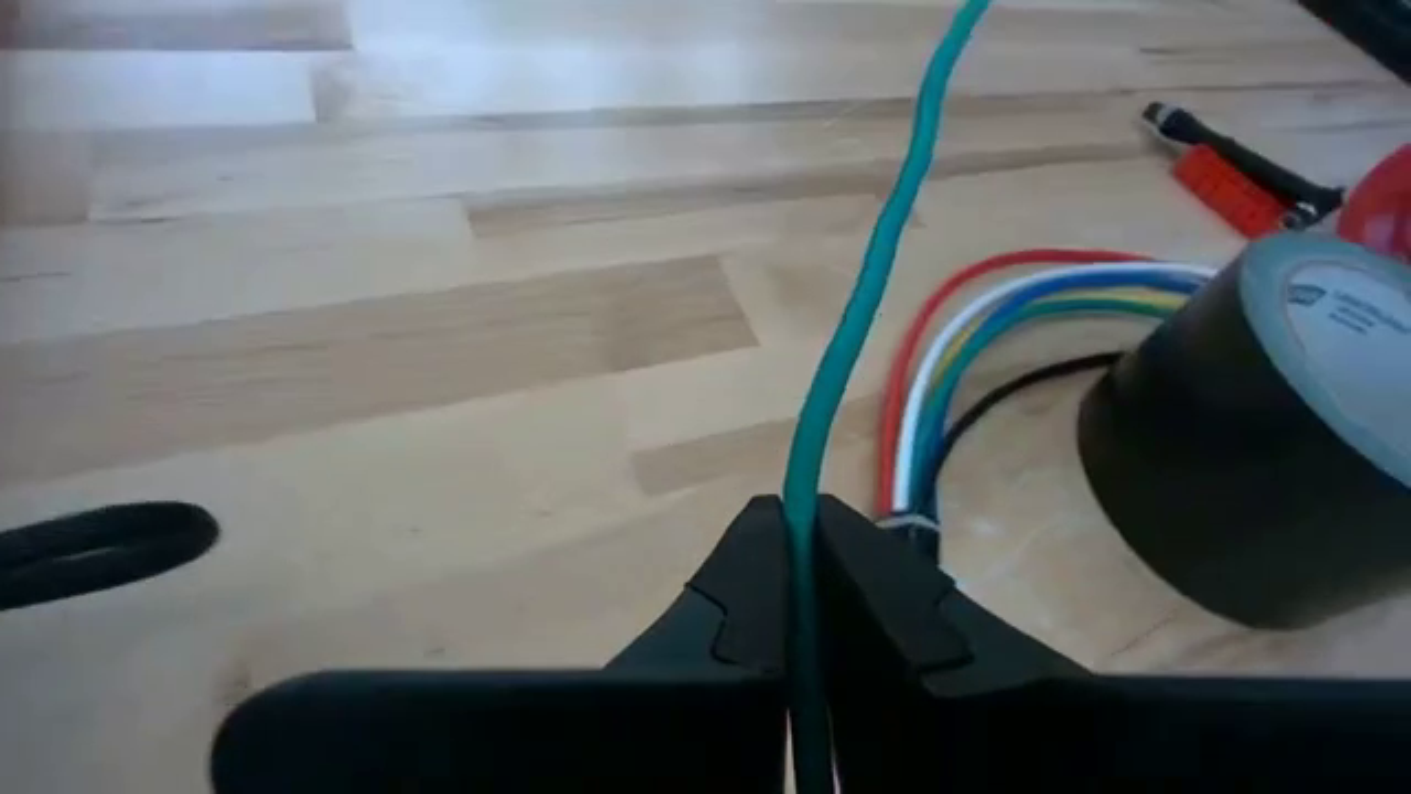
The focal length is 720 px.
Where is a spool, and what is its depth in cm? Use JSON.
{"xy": [1246, 417], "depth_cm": 19.5}
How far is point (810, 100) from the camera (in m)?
0.341
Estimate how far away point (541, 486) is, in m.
0.202
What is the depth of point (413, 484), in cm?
19.4
